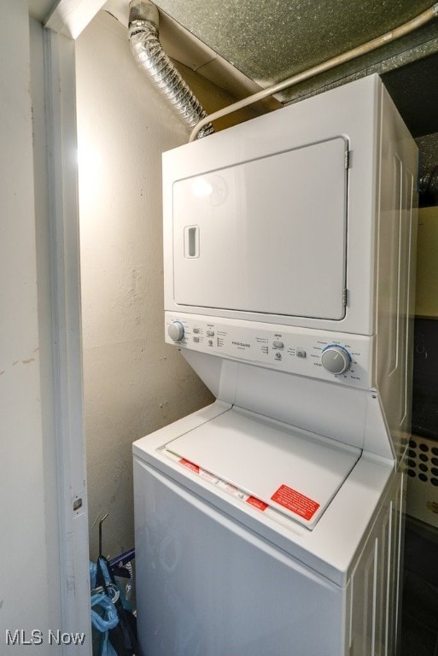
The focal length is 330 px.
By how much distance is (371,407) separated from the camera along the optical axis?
109 cm

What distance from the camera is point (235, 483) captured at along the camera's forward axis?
1.12m

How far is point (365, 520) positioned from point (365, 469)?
0.25 meters

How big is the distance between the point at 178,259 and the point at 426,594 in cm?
221

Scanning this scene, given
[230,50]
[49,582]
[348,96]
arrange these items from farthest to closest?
[230,50]
[348,96]
[49,582]

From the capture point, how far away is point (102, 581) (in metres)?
1.40

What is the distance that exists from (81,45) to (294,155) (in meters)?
1.10

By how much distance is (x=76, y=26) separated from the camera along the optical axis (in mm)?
692

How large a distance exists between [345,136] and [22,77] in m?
0.81

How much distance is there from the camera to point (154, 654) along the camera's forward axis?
4.64 ft

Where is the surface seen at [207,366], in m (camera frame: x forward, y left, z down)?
(1.55, 0.06, 0.18)

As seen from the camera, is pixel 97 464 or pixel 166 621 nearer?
pixel 166 621

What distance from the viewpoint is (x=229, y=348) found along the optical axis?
1.30 m

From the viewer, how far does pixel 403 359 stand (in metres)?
1.40

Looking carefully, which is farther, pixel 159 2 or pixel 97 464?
pixel 97 464

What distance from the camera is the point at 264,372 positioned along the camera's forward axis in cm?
134

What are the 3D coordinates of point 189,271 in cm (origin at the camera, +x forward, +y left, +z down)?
(142, 12, -24)

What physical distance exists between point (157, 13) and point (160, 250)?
3.35 ft

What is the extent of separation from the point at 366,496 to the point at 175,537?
70 centimetres

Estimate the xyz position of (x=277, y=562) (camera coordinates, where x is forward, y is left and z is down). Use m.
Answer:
(0.94, -0.17, 0.66)

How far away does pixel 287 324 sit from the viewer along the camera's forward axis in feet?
3.72

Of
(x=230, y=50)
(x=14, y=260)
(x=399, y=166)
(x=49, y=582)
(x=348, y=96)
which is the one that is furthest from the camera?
(x=230, y=50)

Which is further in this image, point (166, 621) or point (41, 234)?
point (166, 621)
